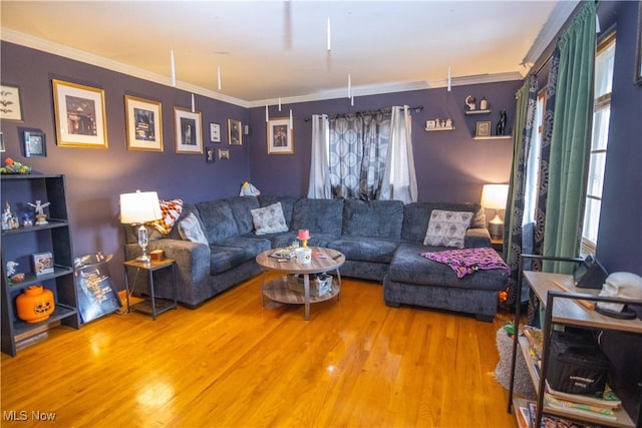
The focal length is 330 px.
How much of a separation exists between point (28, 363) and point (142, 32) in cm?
248

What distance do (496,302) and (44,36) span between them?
4.21 metres

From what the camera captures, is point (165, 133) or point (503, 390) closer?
point (503, 390)

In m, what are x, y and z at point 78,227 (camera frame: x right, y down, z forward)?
(-2.20, 0.12, 2.99)

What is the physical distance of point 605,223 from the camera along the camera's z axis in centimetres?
164

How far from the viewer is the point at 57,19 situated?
2.30 meters

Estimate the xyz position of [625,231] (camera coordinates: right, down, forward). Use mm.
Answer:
(1337, 75, 1449)

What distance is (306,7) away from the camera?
2154 mm

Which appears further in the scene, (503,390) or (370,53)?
(370,53)

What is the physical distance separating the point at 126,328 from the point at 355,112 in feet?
11.8

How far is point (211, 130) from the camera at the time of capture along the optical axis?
4527 millimetres

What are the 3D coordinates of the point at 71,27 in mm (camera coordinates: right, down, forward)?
(-1831, -1371, 2424)

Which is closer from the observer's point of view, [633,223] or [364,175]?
[633,223]

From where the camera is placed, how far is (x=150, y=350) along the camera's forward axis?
7.75ft

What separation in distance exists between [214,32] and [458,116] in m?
2.98

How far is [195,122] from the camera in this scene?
13.9ft

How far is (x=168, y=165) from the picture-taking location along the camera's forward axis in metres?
3.89

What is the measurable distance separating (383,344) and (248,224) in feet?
8.61

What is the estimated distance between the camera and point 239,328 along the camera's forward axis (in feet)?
8.84

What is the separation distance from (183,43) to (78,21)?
699 millimetres

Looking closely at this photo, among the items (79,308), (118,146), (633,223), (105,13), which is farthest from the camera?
(118,146)

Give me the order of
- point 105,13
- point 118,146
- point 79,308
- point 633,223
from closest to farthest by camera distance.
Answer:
point 633,223 < point 105,13 < point 79,308 < point 118,146

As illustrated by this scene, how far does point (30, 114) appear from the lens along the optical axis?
2.64 m
